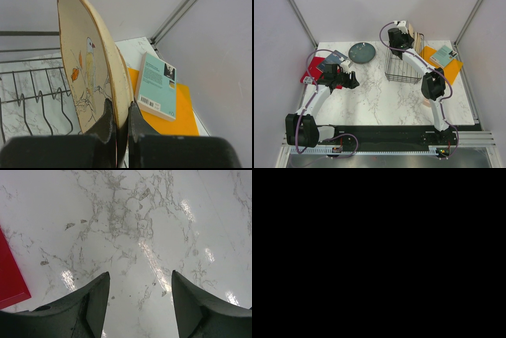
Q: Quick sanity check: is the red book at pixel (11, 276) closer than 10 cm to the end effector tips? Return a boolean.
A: False
